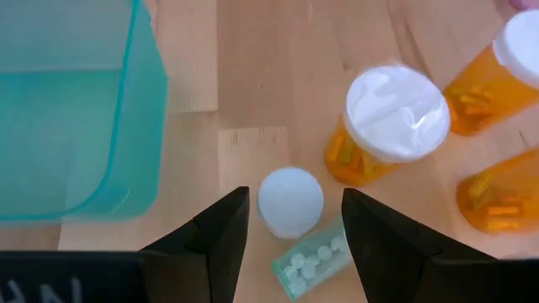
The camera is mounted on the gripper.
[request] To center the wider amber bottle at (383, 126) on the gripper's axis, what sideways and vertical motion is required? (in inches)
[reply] 1.5 right; 1.1 up
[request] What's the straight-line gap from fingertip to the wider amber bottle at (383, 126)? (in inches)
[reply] 1.9
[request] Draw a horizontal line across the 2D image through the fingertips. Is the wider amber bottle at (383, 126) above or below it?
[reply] above
